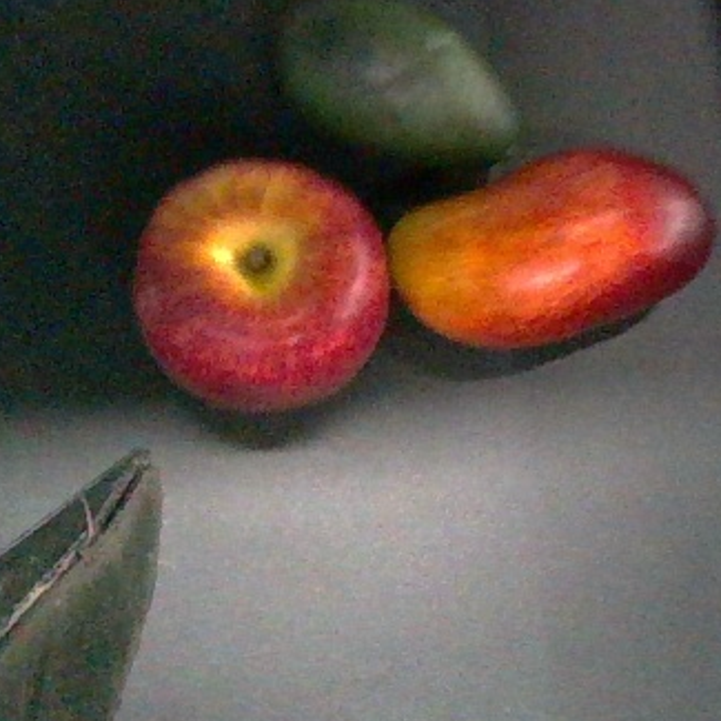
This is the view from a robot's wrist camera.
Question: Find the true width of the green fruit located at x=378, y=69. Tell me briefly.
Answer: Close to 5.2 cm.

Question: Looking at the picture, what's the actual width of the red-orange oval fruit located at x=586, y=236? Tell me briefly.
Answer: I'd say 6.1 cm.

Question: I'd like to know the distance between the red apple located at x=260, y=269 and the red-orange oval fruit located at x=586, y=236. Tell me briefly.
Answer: About 11.0 cm.

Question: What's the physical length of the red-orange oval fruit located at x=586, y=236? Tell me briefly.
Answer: Estimated 11.2 cm.

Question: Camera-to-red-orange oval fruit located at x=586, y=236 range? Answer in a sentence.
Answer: The camera is 30.1 cm from the red-orange oval fruit located at x=586, y=236.

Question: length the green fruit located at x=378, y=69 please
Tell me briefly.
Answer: I'd say 9.1 cm.

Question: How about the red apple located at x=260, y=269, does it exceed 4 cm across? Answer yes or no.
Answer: Yes

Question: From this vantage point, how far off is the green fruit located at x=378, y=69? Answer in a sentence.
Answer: The camera is 30.8 cm from the green fruit located at x=378, y=69.

